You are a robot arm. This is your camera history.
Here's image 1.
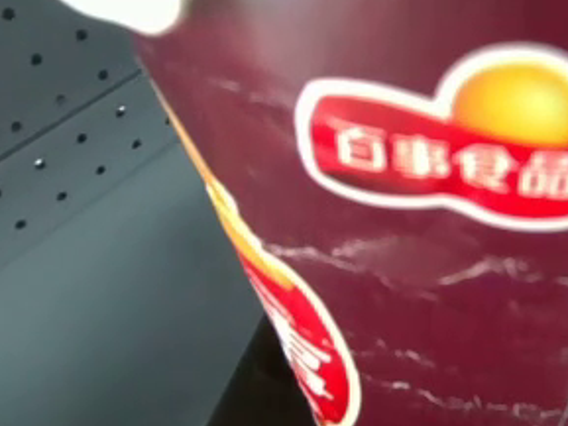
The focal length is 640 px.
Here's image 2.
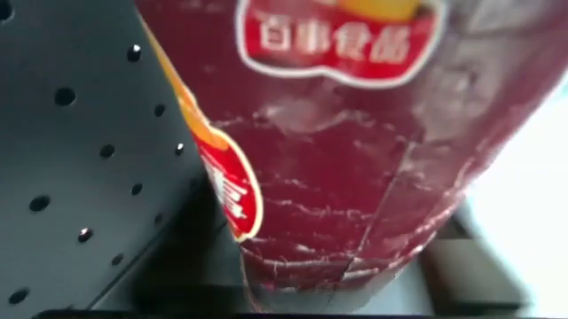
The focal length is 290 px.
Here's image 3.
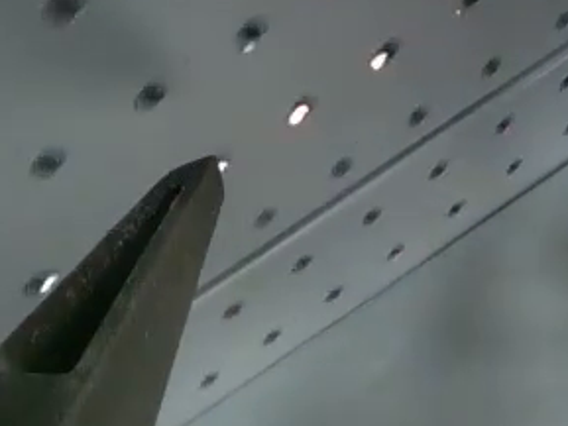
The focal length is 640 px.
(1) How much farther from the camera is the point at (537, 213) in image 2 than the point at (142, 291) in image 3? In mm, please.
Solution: 119 millimeters
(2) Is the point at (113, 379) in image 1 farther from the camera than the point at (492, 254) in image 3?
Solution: Yes
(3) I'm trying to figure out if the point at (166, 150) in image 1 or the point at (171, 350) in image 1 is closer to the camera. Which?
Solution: The point at (171, 350) in image 1
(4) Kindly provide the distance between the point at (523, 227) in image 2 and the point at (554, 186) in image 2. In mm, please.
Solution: Approx. 56 millimeters
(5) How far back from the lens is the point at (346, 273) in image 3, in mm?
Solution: Approx. 207 millimeters
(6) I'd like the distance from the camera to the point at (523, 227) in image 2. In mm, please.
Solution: Approx. 209 millimeters
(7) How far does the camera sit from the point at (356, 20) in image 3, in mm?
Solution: Approx. 145 millimeters
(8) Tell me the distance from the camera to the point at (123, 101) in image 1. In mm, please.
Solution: Approx. 372 millimeters
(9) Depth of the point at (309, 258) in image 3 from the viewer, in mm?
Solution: Approx. 195 millimeters
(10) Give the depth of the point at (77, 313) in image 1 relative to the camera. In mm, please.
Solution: Approx. 343 millimeters
